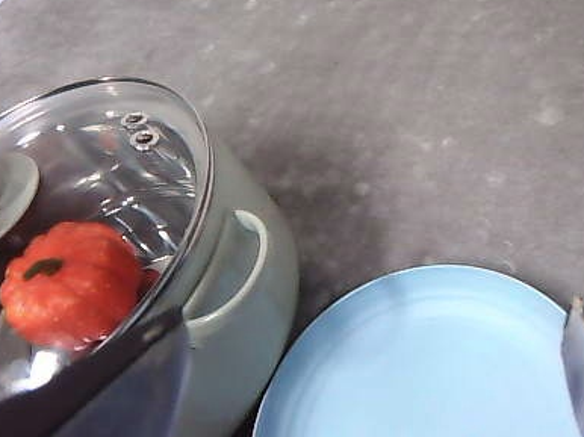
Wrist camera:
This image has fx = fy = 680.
- Which way, left or right in the image, would the steamer be shoved if the pumpkin were pushed straight into it?
- Right
- Which side of the image centre is crowded by the blue plate at pixel x=433, y=413, left or right?
- Right
- Would pushing the steamer to the left, as seen from the camera, move it toward the pumpkin?
- Yes
